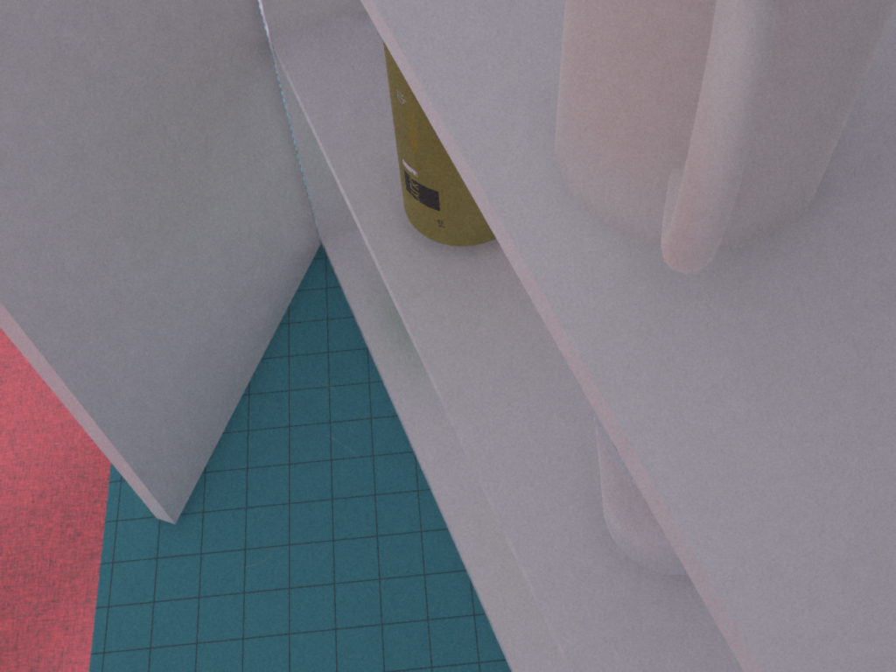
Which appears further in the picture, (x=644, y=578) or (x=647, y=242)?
(x=644, y=578)

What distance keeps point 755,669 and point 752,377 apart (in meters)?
0.063

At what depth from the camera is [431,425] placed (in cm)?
66.0

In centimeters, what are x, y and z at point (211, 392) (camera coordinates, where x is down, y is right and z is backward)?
(3.7, -15.7, -63.7)

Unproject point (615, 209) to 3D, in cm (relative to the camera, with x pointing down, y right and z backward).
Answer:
(-3.1, 4.1, -23.3)

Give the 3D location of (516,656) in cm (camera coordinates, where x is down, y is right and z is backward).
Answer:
(19.3, 4.1, -57.6)

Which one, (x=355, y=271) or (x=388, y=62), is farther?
(x=355, y=271)

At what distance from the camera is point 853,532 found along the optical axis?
195mm

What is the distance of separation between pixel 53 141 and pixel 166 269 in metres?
0.131

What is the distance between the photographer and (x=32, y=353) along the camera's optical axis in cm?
45.3

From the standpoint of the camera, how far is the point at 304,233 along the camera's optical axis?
2.361 ft

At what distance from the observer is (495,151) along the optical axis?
0.254m

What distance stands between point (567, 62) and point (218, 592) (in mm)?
488

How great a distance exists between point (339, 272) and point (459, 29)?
1.516 feet

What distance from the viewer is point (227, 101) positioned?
1.820 ft

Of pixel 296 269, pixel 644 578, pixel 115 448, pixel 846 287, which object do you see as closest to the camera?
pixel 846 287

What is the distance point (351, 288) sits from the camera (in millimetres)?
724

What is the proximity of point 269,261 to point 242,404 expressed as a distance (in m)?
0.105

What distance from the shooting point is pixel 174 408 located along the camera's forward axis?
59.3cm

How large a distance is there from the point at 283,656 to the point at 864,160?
470 mm

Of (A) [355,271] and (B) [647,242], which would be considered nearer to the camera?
(B) [647,242]

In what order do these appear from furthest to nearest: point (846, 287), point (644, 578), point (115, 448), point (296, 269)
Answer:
point (296, 269)
point (115, 448)
point (644, 578)
point (846, 287)

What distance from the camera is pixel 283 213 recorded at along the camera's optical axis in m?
0.672
